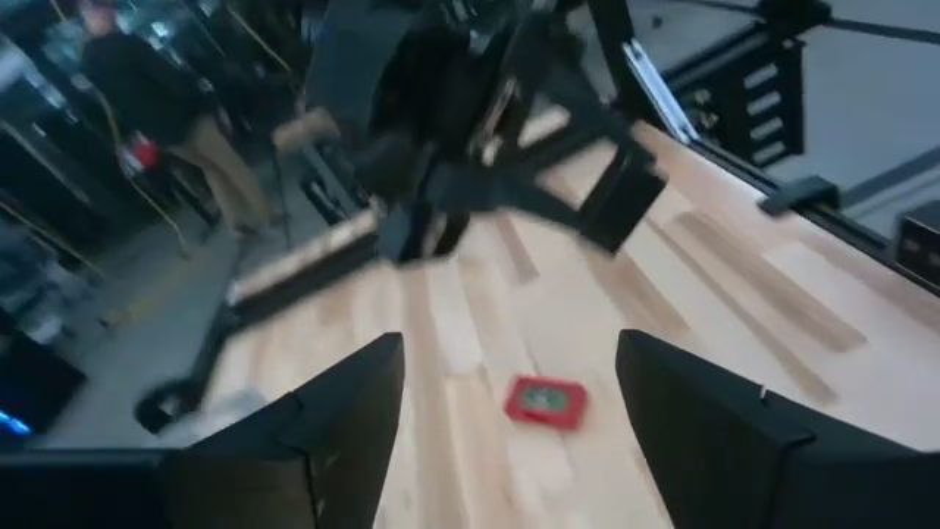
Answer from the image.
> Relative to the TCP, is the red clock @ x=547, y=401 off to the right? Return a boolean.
True
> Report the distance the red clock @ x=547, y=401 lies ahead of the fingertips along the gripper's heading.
About 23.4cm along the axis.
